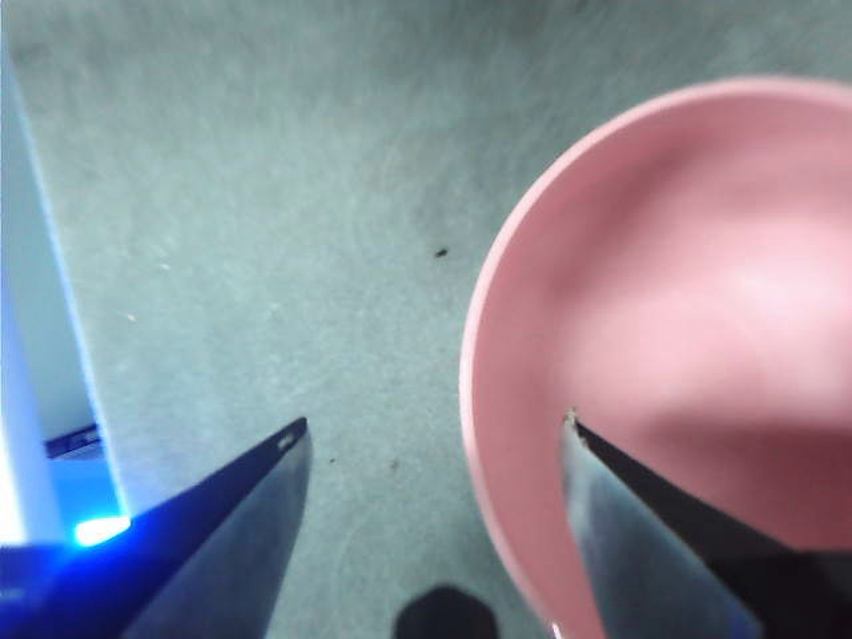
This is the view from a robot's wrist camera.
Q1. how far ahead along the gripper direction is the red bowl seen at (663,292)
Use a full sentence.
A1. In the gripper's forward direction, the gap from the tips to the red bowl seen at (663,292) measures 8.1 cm.

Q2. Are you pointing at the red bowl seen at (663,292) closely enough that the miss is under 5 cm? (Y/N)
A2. N

